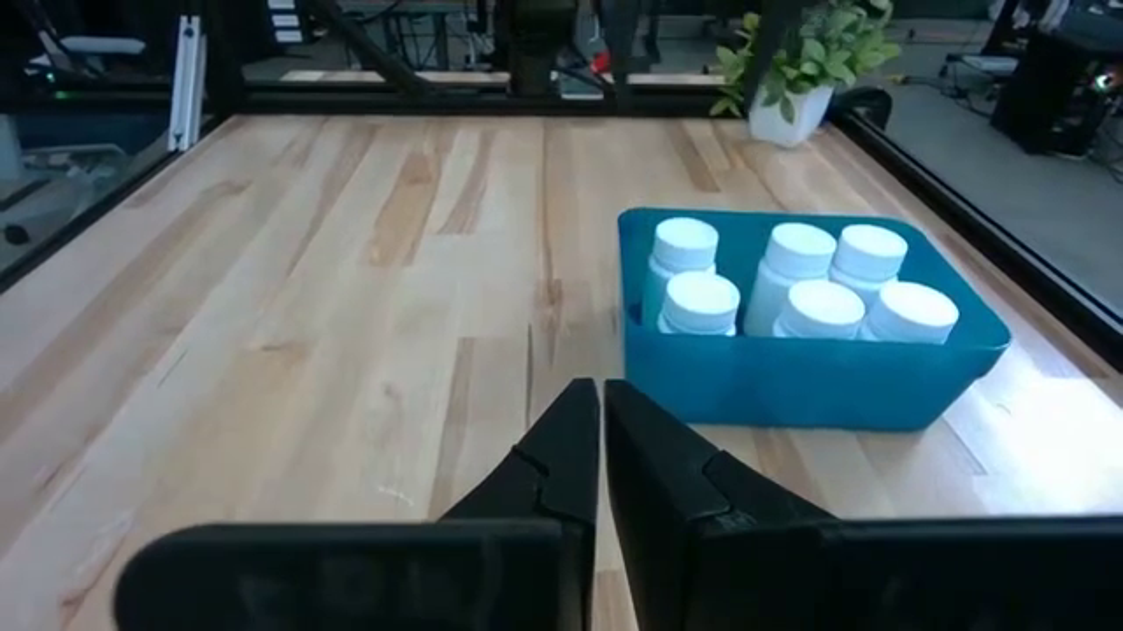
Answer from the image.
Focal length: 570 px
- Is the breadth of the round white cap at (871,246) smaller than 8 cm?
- Yes
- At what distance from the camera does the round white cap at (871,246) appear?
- 32.4 cm
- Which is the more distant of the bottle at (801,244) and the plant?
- The plant
